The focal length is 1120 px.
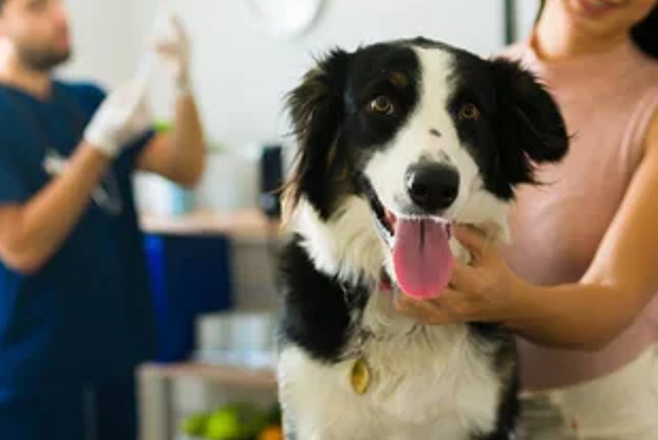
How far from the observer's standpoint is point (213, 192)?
3.75m

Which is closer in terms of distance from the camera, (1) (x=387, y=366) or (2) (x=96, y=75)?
(1) (x=387, y=366)

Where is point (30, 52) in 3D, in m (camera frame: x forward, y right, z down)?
(2.75, -0.71, -0.40)

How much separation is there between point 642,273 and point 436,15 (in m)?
2.14

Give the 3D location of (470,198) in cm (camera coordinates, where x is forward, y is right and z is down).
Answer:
(118, 15, -2)

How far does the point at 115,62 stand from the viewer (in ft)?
13.1

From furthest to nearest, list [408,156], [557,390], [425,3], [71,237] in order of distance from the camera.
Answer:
[425,3]
[71,237]
[557,390]
[408,156]

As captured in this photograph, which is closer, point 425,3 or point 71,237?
point 71,237

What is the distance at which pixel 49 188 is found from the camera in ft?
8.47

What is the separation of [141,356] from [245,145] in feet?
3.49

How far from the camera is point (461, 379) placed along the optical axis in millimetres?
1206

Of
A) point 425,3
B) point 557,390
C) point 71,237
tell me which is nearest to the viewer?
point 557,390

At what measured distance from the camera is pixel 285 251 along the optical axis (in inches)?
50.8

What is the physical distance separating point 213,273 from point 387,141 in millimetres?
2655

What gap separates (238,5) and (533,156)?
265cm

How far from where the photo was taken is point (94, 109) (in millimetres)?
2954

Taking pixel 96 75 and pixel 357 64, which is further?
pixel 96 75

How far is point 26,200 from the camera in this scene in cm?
263

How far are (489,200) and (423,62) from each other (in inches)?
6.5

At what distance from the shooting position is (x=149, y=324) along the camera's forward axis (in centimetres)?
299

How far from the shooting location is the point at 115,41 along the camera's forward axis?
398cm

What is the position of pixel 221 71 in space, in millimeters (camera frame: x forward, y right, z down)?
(3831, -360, -499)

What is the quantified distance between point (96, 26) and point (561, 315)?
9.76ft
